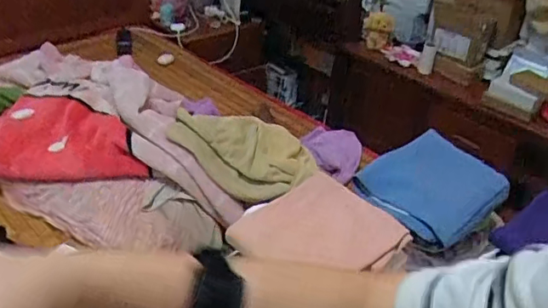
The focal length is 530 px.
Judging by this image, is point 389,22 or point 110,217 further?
point 389,22

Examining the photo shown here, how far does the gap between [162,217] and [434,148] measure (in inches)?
24.38

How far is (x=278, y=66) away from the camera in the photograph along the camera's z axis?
273.5 centimetres

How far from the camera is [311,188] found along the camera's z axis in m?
0.929

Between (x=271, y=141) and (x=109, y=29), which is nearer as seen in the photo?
(x=271, y=141)

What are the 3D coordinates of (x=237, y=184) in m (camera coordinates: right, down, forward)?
(-0.080, 0.067, 1.184)

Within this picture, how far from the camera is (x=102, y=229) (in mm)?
1203

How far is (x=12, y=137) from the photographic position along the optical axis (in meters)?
1.261

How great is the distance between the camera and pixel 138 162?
1.192 meters

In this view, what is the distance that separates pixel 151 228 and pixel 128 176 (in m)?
0.128

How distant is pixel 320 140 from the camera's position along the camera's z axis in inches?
62.04

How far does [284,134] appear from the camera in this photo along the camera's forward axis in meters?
1.274

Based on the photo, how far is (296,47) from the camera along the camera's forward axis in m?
2.600

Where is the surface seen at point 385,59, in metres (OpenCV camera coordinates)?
(0.411, -0.351, 1.977)

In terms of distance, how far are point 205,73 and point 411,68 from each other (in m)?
0.748

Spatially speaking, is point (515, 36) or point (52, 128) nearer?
point (52, 128)

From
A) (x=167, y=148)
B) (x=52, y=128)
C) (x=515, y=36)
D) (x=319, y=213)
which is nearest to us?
(x=319, y=213)

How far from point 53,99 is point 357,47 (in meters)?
1.151

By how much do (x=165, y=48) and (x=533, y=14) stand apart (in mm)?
1303

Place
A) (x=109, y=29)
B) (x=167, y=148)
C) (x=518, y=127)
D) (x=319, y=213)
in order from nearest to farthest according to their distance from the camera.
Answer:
1. (x=319, y=213)
2. (x=167, y=148)
3. (x=518, y=127)
4. (x=109, y=29)

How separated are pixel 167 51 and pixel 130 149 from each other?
0.941m

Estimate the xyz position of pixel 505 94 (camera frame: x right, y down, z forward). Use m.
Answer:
(0.767, -0.196, 1.768)

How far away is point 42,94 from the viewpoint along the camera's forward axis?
55.49 inches
